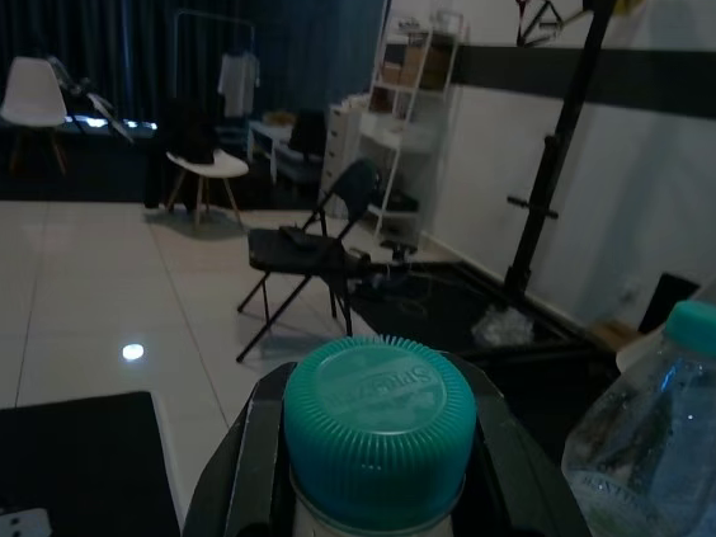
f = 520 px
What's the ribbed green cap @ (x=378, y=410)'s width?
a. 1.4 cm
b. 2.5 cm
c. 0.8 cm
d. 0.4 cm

b

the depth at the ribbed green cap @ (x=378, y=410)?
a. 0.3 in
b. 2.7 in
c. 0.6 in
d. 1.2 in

b

